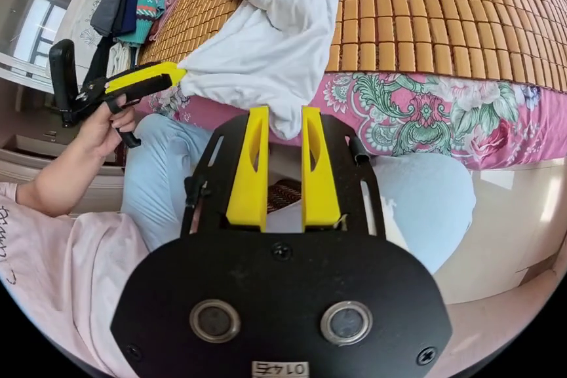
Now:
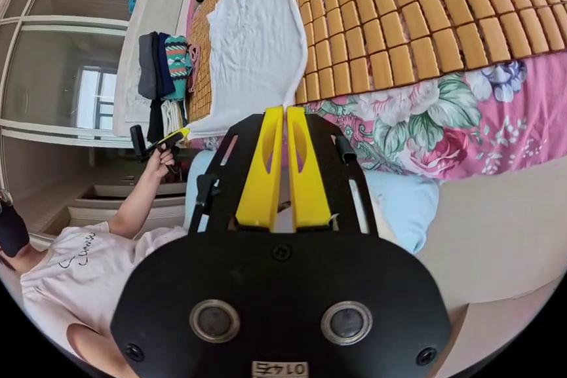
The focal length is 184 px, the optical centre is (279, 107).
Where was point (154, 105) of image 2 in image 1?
[103, 44]
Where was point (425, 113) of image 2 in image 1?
[491, 104]
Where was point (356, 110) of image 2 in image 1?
[436, 89]
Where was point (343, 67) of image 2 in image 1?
[427, 46]
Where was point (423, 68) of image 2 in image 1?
[491, 70]
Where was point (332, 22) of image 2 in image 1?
[414, 3]
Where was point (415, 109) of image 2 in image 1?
[485, 100]
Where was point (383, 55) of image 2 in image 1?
[464, 49]
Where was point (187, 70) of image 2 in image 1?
[157, 12]
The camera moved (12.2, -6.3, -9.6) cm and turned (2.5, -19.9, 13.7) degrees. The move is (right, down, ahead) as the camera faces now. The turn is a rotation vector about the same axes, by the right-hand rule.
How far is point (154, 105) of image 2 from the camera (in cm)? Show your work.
Match in image 1: (103, 44)
Lens distortion: too large to triangulate
Estimated depth ~ 85.4 cm
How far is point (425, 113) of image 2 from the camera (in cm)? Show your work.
Match in image 1: (491, 104)
Lens distortion: too large to triangulate
Estimated depth ~ 13.0 cm
